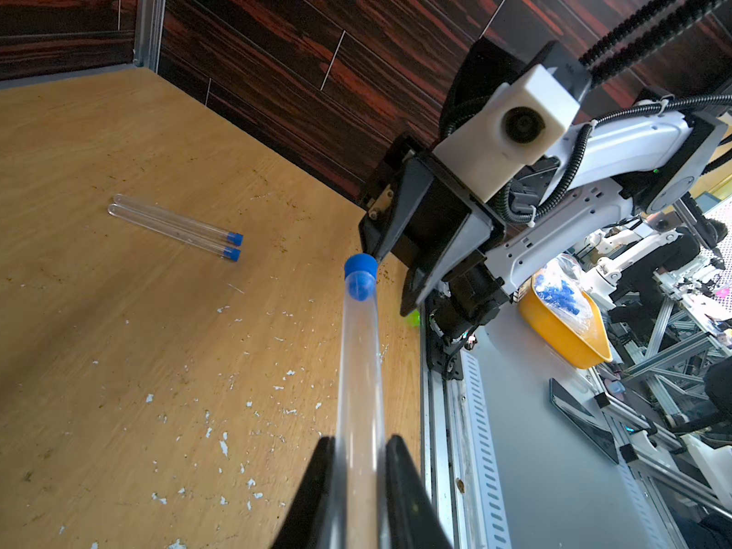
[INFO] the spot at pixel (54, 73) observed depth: 19.0 in
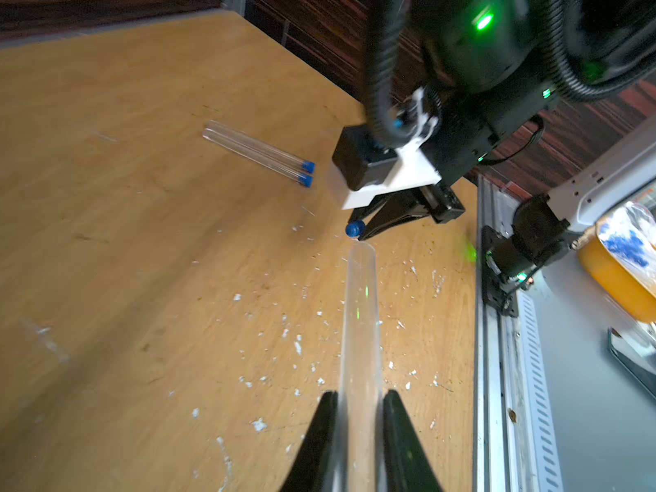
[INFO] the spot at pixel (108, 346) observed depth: 9.7 in
